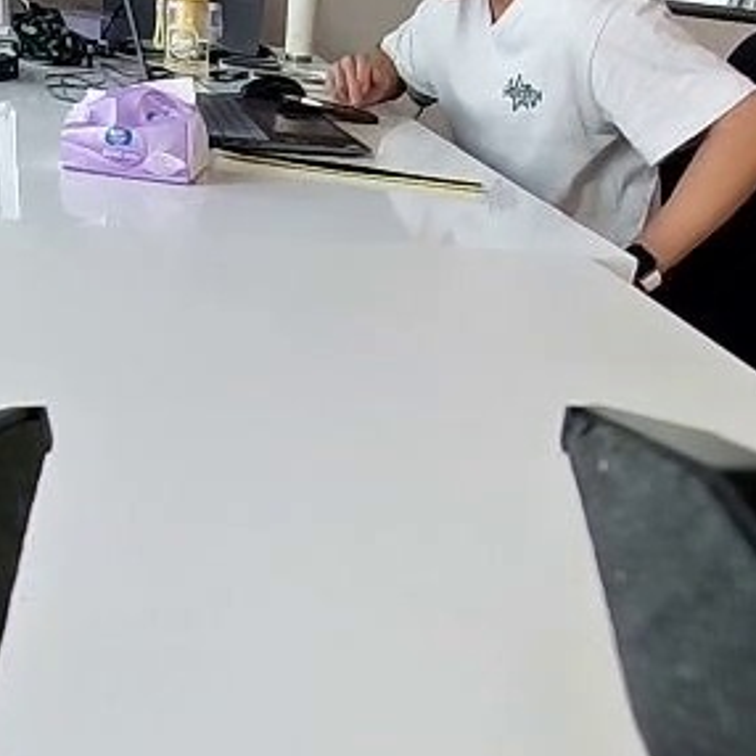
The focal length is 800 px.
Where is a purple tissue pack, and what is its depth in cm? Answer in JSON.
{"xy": [133, 133], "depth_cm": 68.1}
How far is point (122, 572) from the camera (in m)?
0.254
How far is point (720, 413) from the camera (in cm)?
40.2
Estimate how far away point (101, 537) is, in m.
0.267
